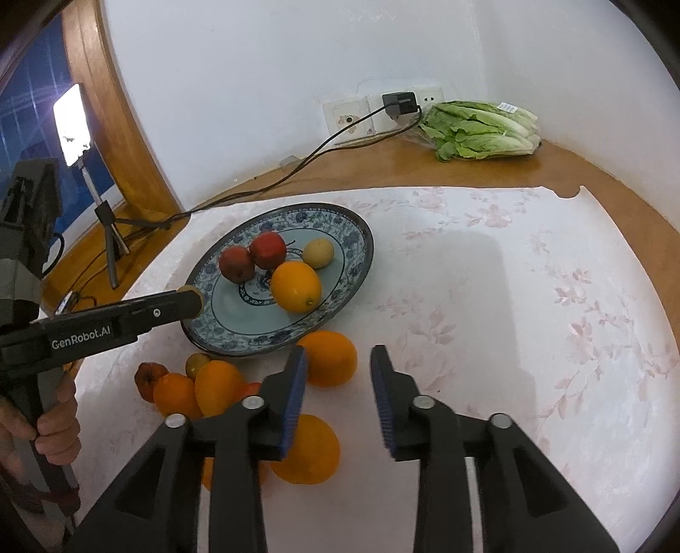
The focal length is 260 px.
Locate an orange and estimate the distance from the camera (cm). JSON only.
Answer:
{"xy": [330, 358], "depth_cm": 12.3}

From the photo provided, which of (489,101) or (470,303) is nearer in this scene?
(470,303)

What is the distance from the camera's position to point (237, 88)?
0.339m

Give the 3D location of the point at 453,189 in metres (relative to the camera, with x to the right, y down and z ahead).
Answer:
(0.122, -0.104, 0.254)

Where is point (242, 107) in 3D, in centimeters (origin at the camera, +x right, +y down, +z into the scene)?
(-17.5, -31.7, 36.7)

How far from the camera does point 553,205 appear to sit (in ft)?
0.655

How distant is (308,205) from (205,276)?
0.411 feet

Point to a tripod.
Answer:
(104, 221)

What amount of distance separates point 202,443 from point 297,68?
0.520 m

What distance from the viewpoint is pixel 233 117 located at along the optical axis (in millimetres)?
373

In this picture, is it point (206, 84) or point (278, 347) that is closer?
point (278, 347)

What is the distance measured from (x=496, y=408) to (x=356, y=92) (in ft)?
1.714

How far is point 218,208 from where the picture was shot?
383 mm

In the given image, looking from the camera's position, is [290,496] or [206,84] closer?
[290,496]

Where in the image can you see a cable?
(298, 168)

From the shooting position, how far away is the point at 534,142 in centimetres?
26.8

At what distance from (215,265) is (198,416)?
0.508ft

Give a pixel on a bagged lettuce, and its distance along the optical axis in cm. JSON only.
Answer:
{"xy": [480, 130], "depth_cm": 29.6}

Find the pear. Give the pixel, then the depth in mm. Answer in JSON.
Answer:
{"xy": [187, 288], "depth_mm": 164}

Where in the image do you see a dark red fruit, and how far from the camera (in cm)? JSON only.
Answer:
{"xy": [147, 377], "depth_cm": 14.0}

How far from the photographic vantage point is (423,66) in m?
0.383

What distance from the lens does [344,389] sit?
0.141m

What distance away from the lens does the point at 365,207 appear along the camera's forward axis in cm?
27.0
